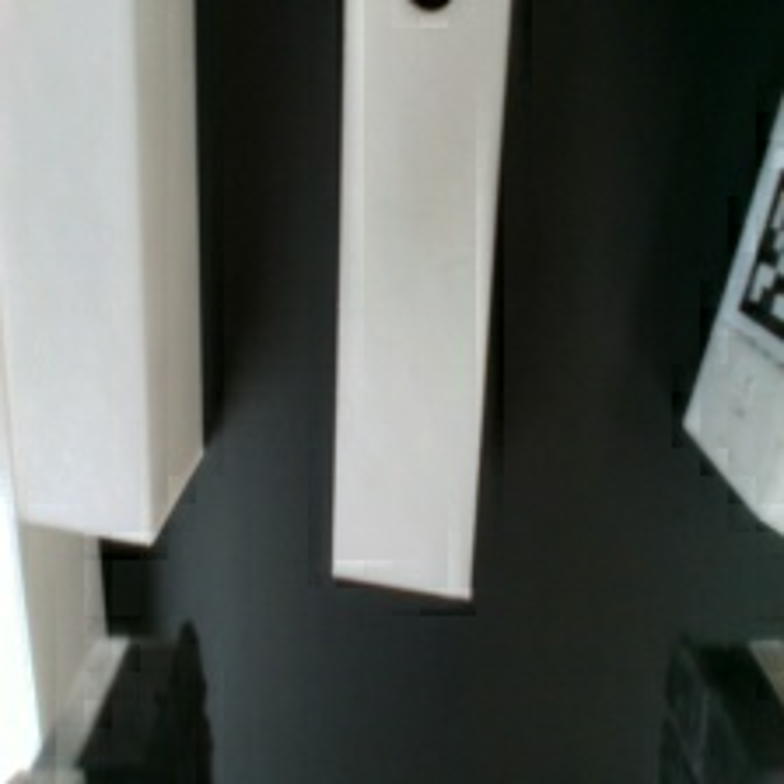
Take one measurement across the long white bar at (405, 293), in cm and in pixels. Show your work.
Physical span ≈ 3.0 cm
Edge pixels: (341, 289), (488, 299)
Span in the image = sqrt((488 - 341)^2 + (299 - 289)^2) = 147 px
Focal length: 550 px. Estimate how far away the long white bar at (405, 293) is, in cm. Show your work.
Distance from the camera = focal length * physical span / span in the image = 550 * 3.0 / 147 = 11.2 cm
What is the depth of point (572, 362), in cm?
14.3
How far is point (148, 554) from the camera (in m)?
0.157
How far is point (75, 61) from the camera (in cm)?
10.8
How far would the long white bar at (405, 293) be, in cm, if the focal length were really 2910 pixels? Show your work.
Distance from the camera = focal length * physical span / span in the image = 2910 * 3.0 / 147 = 59.4 cm
